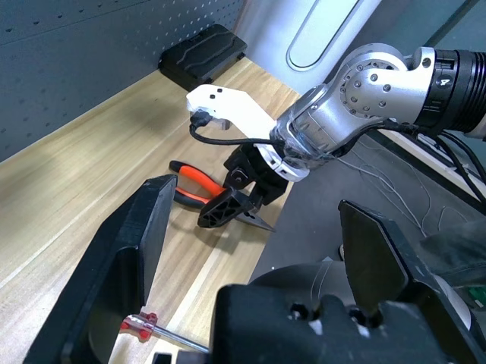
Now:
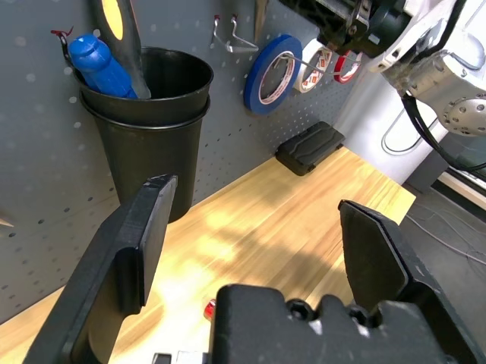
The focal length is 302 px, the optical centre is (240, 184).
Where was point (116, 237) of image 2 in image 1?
on the gripper
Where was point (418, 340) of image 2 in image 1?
on the gripper
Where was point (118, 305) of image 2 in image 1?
on the gripper
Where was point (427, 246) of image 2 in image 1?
[331, 166]
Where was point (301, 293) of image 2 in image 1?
[205, 243]
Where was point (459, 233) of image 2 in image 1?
[356, 151]
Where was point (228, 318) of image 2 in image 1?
on the gripper
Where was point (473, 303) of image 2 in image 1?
hidden
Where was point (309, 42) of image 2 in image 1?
out of view
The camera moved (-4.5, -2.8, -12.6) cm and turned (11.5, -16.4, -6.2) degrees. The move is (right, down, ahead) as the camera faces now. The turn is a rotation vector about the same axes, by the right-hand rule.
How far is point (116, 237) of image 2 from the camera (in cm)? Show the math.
In image 1: it moves with the camera, so can't triangulate
Estimated depth: about 8.4 cm
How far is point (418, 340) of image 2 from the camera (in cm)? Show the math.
In image 1: it moves with the camera, so can't triangulate
Estimated depth: about 6.1 cm
